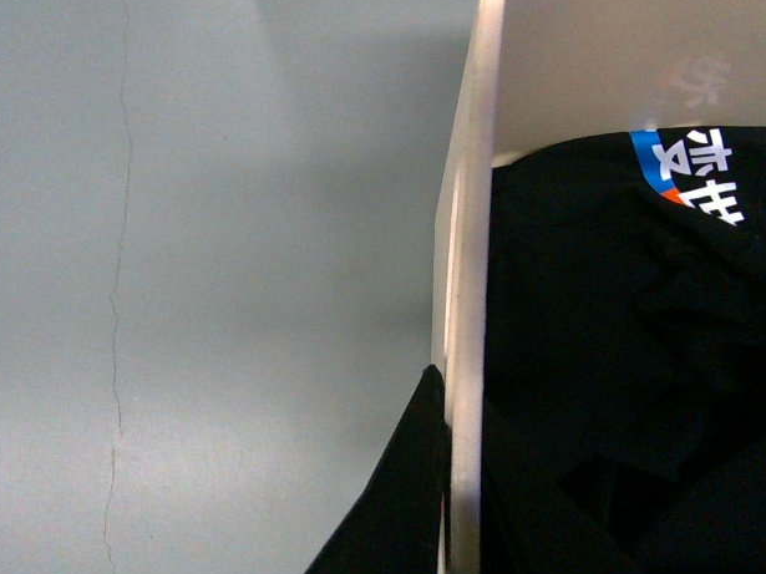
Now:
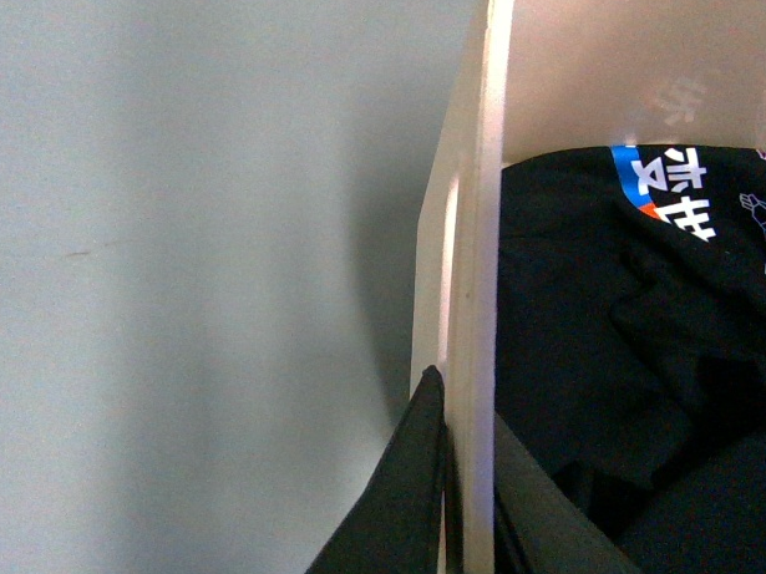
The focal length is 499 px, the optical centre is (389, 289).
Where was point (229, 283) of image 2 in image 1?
[193, 226]
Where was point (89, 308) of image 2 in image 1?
[29, 257]
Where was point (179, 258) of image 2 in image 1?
[134, 198]
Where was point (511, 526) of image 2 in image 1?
on the gripper
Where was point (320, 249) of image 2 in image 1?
[299, 185]
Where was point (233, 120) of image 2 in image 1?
[193, 32]
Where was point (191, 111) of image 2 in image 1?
[142, 21]
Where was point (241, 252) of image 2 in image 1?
[206, 189]
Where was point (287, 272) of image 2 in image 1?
[260, 212]
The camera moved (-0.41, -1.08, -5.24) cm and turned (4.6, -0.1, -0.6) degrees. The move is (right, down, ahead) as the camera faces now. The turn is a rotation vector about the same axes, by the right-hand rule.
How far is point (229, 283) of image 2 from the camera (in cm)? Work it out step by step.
Same point in image 1: (193, 226)
Lens distortion: small
Without the rotation = (193, 226) rotated by (-4.6, 0.1, 0.6) degrees = (196, 264)
Disparity in x = 196 − 229 = -33 px
Pixels from centre = 196 − 389 = -193 px
Depth = (focal length × move right − pixels from centre × move ahead) / disparity = (499 × (-0.41) − (-193) × (-5.24)) / (-33) = (-204.59 − 1011.32) / (-33) = -1215.91 / (-33) = 36.8 cm
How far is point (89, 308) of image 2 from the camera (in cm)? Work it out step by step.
Same point in image 1: (29, 257)
Lens distortion: small
Without the rotation = (29, 257) rotated by (-4.6, 0.1, 0.6) degrees = (31, 293)
Disparity in x = 31 − 89 = -58 px
Pixels from centre = 31 − 389 = -358 px
Depth = (focal length × move right − pixels from centre × move ahead) / disparity = (499 × (-0.41) − (-358) × (-5.24)) / (-58) = (-204.59 − 1875.92) / (-58) = -2080.51 / (-58) = 35.9 cm
